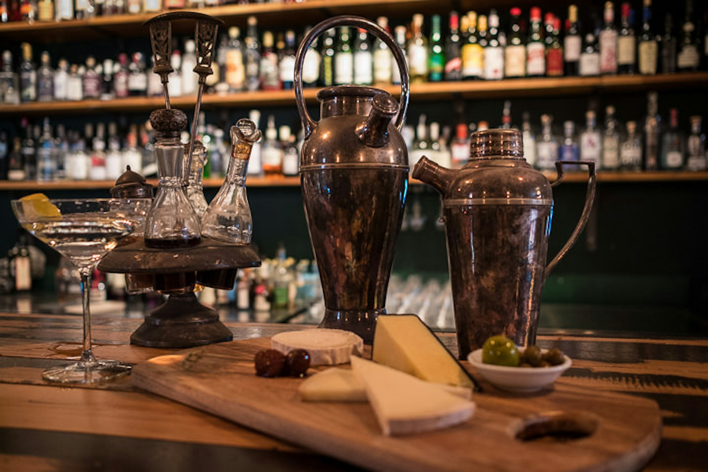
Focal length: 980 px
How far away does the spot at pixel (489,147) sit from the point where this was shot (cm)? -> 95.3 cm
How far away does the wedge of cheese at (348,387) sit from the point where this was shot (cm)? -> 76.3 cm
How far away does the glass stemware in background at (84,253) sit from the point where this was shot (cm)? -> 92.0 cm
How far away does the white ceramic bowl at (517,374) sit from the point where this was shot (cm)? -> 77.5 cm
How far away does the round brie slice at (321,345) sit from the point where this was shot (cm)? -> 89.6 cm
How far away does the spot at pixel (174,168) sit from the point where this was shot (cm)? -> 96.8 cm
